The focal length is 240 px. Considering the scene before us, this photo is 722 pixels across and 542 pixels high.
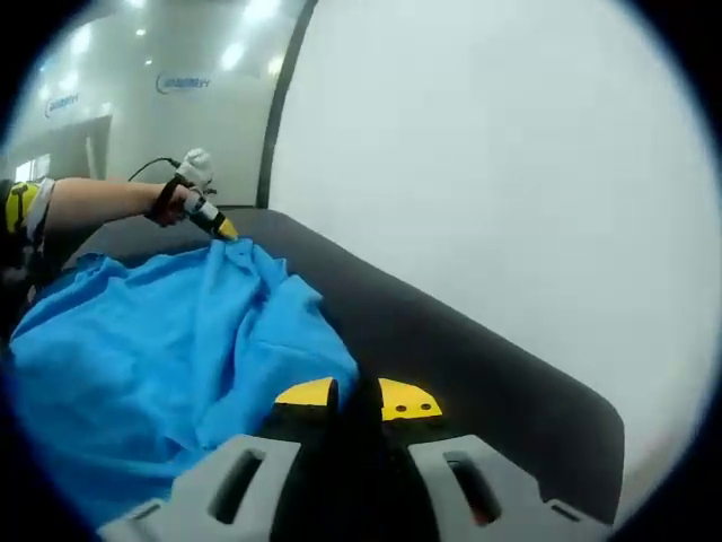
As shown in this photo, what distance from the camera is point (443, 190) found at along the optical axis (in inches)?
14.34

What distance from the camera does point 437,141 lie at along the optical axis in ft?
1.169

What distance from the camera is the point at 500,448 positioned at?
0.424 feet

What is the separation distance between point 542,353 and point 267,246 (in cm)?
54.3

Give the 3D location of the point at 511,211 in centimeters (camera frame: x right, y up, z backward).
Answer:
(21.6, 8.2, -28.3)

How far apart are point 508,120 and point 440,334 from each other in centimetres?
33.2

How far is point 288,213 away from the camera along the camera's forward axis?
0.819 metres

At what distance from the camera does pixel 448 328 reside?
0.312 m

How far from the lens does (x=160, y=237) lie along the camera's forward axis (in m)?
0.416

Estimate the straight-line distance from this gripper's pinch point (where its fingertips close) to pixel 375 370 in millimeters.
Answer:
96

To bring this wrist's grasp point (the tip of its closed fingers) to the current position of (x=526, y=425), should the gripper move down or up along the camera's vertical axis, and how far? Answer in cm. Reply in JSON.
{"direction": "down", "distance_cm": 9.4}

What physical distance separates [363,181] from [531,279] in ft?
1.288

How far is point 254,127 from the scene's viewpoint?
81.1 cm

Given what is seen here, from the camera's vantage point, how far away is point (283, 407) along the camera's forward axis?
0.267ft

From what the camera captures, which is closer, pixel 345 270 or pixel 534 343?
pixel 534 343

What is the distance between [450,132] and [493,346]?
1.120 ft

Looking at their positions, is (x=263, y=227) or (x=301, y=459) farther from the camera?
(x=263, y=227)

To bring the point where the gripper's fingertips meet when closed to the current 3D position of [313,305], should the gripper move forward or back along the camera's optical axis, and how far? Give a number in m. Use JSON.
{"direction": "forward", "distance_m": 0.087}

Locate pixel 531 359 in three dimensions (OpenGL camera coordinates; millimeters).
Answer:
(240, -126, -252)

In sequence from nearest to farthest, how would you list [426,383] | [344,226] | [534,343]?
[426,383] → [534,343] → [344,226]

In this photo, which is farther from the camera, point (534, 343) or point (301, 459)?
point (534, 343)

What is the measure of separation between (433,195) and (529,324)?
0.857 ft

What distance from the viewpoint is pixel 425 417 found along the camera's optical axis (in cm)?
7.6

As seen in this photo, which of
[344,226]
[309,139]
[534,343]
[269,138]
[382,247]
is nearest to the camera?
[534,343]

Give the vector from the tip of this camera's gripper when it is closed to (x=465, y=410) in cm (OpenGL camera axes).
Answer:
(8.5, -7.3, -4.7)

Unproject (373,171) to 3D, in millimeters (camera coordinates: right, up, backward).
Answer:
(30, 212, -481)

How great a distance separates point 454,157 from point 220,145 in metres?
0.901
